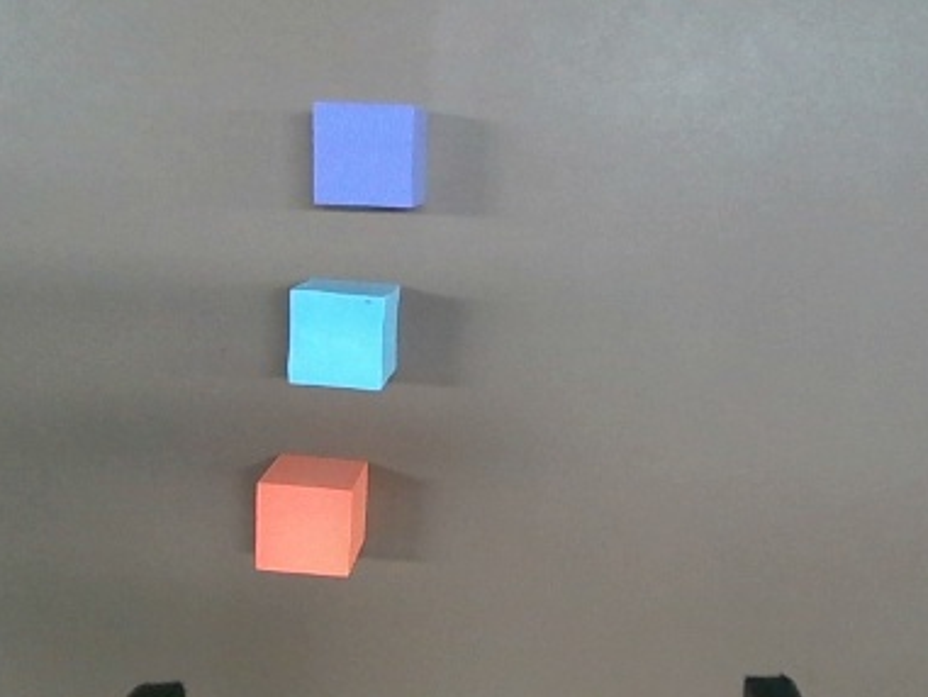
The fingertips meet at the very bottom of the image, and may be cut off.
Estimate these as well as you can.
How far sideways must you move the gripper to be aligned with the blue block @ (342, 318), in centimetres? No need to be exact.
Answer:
Left 10 centimetres
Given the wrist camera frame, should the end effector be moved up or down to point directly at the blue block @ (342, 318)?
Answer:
Up
